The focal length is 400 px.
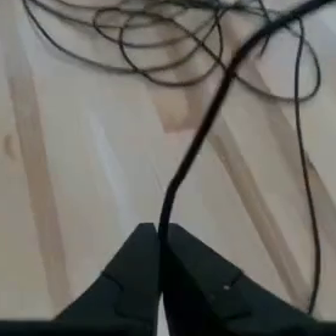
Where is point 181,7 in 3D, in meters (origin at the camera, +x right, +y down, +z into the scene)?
(0.010, -0.125, 0.311)

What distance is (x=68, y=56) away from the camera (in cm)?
26.1

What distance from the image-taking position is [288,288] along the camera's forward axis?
21.2 centimetres

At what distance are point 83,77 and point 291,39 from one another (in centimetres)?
17.0

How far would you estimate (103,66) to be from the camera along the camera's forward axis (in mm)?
264

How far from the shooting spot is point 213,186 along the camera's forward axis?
0.23m

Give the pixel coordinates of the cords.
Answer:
(179, 174)

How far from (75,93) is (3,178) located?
7.4 cm

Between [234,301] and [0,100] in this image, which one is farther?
[0,100]

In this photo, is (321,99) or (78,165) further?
(321,99)

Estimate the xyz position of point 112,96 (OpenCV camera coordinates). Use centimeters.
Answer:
(-3.6, -4.6, 25.2)

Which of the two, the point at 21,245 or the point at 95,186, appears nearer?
the point at 21,245

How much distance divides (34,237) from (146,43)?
0.536ft

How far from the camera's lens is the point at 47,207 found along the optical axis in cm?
20.3

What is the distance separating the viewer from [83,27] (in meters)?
0.28

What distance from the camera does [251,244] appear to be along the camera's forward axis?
221 millimetres

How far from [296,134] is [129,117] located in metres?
0.11

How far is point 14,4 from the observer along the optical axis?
0.904 feet
